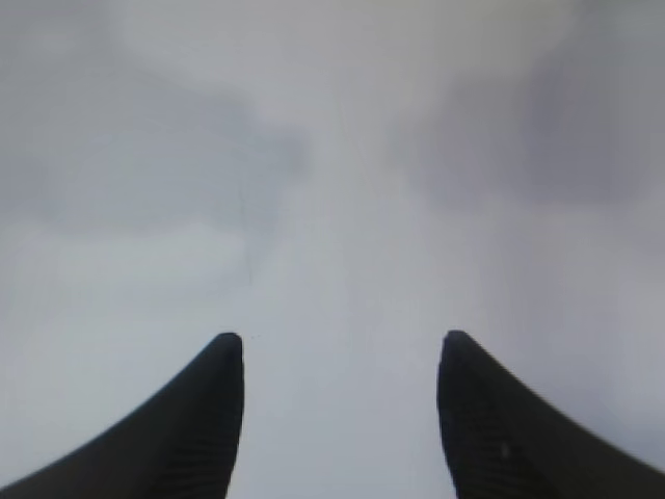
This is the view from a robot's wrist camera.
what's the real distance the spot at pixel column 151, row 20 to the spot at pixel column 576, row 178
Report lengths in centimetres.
20.7
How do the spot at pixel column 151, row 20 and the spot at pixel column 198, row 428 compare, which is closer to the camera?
spot at pixel column 198, row 428
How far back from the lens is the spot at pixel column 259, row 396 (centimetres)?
24.5
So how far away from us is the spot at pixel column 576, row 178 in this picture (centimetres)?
24.5
